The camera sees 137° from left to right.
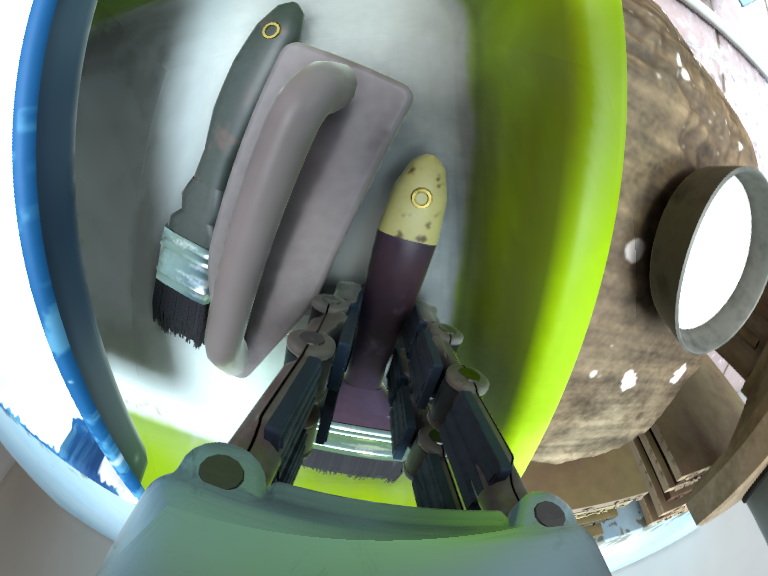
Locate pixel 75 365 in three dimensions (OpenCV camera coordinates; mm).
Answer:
(-103, 26, 70)

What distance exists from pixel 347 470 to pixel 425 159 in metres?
0.204

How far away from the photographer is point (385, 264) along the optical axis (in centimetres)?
13.6

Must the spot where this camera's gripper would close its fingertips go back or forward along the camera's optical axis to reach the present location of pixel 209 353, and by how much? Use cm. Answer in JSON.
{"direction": "back", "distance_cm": 4.0}

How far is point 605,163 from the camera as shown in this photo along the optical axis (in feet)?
0.216

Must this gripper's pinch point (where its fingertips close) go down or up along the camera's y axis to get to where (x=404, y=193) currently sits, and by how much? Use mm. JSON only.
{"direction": "up", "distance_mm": 68}

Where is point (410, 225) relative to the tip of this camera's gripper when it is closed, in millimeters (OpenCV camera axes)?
(15, -55, -17)

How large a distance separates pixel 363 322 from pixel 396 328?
0.016m

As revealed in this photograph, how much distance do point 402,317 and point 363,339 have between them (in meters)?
0.022

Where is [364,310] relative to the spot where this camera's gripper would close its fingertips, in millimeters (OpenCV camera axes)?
(-5, -20, 2)

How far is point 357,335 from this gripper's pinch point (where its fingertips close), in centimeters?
1.5

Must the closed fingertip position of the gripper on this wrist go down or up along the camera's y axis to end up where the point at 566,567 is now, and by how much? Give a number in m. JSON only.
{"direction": "down", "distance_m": 0.017}

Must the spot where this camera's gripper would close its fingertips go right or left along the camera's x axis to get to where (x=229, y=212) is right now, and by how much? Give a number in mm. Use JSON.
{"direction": "left", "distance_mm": 59}

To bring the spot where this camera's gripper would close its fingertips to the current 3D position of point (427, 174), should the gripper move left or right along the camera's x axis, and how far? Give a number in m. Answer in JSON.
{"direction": "right", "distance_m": 0.021}

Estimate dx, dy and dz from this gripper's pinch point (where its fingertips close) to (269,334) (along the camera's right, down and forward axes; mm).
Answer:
(-49, -8, -4)

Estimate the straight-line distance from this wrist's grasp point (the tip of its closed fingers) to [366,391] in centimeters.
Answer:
3.5

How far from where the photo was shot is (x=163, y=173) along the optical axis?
0.142 meters

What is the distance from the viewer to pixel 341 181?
0.112 m

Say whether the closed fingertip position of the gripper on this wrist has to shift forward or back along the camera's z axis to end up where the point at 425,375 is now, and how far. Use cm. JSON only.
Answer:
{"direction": "back", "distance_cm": 4.0}

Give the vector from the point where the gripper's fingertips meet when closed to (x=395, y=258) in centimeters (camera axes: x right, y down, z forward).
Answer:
(0.9, -4.2, -1.1)
